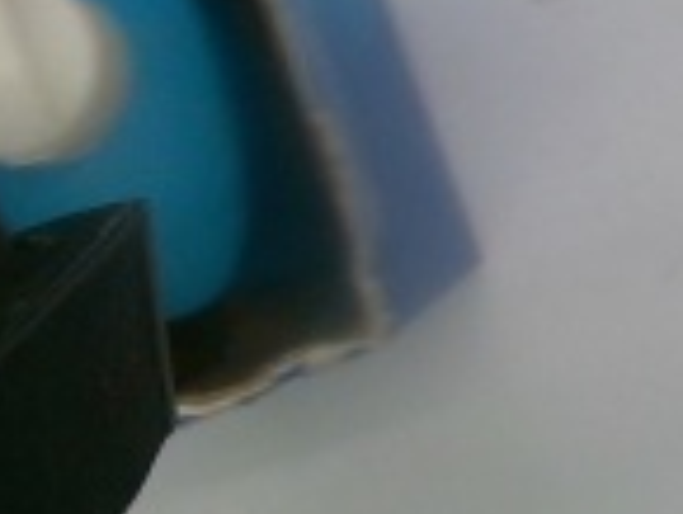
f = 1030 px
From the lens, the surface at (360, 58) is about 278 mm away.
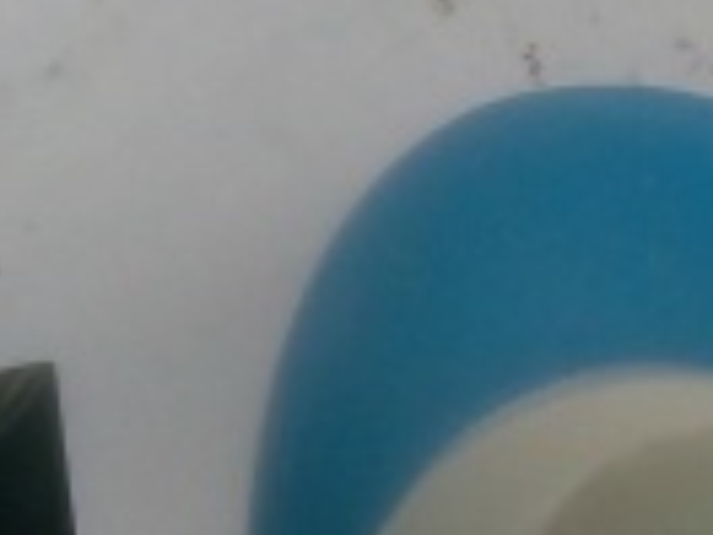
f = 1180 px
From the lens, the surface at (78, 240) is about 248 mm away.
